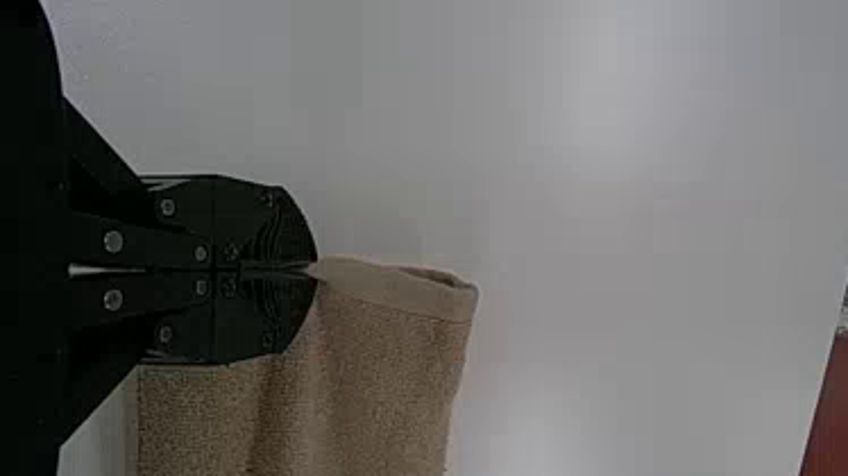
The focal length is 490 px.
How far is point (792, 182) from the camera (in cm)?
39.4
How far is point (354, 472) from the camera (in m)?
0.25
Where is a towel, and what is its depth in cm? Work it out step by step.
Position in the image: (289, 449)
Edge pixels: (132, 401), (452, 401)
Span in the image = 452 − 132 = 320 px
Actual span ≈ 14.2 cm
Depth = focal length × actual span ÷ span in the image = 490 × 14.2 ÷ 320 = 21.7 cm
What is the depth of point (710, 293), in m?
0.37
